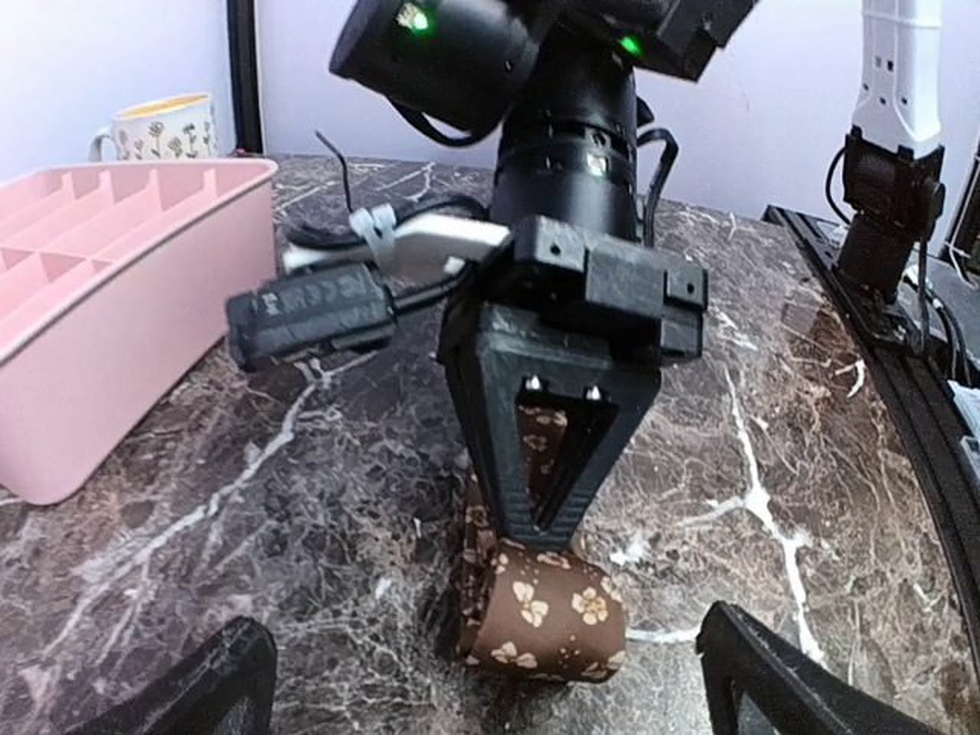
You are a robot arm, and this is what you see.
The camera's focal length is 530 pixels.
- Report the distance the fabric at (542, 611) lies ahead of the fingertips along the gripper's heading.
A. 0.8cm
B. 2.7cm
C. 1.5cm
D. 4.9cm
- B
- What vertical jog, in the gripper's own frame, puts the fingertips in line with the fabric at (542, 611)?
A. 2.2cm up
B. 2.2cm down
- B
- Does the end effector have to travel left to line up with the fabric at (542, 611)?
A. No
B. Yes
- A
